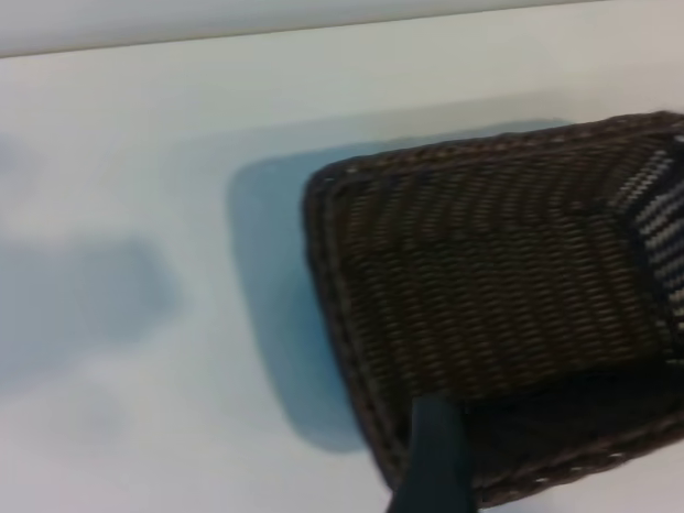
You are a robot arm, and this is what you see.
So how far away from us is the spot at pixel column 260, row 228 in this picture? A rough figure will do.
41 centimeters or so.
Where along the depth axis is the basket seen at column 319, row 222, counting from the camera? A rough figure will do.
I'd say 36 centimeters.
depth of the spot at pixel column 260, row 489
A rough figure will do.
I'd say 34 centimeters.
